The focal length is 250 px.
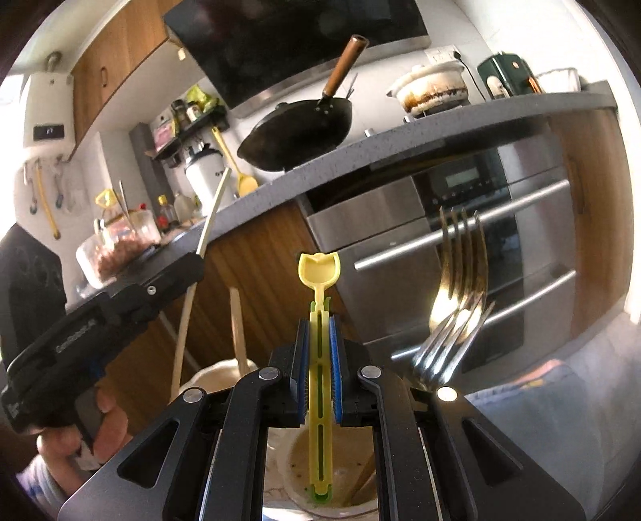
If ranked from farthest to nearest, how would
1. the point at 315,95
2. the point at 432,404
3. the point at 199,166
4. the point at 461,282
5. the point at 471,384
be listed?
the point at 315,95 > the point at 471,384 > the point at 199,166 > the point at 461,282 > the point at 432,404

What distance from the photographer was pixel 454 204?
0.388 m

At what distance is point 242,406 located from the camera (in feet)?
0.204

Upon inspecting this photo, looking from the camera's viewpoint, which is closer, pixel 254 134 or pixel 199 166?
pixel 199 166

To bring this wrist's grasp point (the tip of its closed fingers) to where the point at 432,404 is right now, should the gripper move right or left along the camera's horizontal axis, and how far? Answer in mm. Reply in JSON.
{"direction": "right", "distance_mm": 34}

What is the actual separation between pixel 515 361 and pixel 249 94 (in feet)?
4.188

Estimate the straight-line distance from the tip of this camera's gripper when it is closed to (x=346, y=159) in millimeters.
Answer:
314

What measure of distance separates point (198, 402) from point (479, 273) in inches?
4.46

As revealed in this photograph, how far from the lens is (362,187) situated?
42.9 centimetres

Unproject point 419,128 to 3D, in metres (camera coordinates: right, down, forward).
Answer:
(0.158, -0.220, 0.329)

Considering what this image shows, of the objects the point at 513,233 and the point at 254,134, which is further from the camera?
the point at 254,134

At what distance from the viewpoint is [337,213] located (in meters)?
0.424

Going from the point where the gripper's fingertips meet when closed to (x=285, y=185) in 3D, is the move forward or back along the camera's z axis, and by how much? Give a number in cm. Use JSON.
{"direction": "forward", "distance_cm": 26.1}

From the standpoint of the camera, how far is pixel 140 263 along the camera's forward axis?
477 millimetres

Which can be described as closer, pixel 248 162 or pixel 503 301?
pixel 503 301

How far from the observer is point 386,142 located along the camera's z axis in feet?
1.136

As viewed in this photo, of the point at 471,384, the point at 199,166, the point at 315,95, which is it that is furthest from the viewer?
the point at 315,95

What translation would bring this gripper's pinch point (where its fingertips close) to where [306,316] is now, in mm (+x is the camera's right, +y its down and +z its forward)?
(-31, 69, 367)

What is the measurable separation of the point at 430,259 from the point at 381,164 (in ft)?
0.641

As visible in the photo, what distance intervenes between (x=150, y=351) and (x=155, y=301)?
1.731 ft

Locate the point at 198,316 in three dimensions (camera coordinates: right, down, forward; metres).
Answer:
(-0.301, 0.124, 0.542)

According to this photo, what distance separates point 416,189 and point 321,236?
0.620ft

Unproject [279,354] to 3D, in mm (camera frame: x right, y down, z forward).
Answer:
(-17, 36, 93)

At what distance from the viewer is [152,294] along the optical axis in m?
0.116

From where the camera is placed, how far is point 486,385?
50.6cm

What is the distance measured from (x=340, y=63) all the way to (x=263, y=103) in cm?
61.3

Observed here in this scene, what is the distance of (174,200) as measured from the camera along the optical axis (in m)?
1.022
